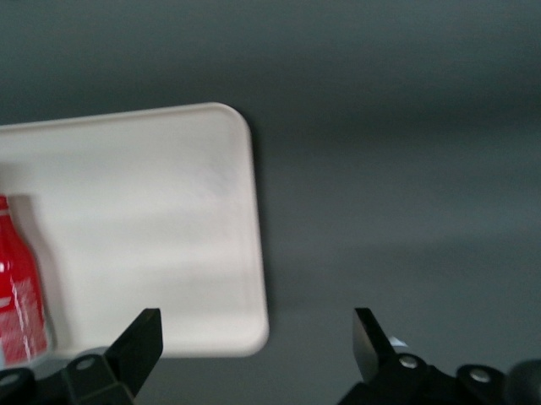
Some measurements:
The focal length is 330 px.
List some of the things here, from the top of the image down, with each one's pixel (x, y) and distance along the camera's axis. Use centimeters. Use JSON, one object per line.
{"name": "white tray", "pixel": [122, 215], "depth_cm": 36.4}
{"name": "red bottle", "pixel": [24, 339], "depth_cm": 34.3}

